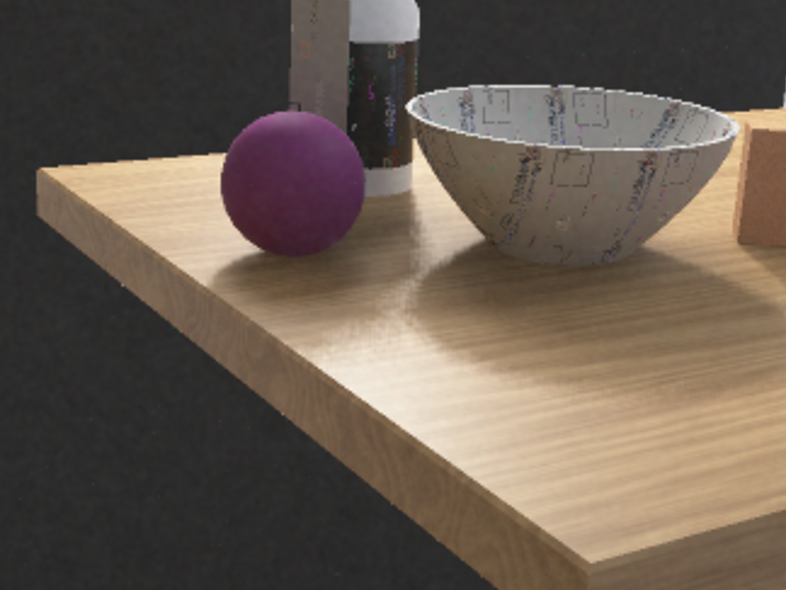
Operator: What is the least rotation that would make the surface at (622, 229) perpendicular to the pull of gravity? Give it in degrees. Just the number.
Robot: 50
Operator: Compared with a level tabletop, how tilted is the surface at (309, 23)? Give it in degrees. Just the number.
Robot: 90
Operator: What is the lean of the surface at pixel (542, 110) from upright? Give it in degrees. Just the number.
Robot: 23
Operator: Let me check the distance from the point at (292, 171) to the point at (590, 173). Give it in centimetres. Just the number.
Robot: 12.9
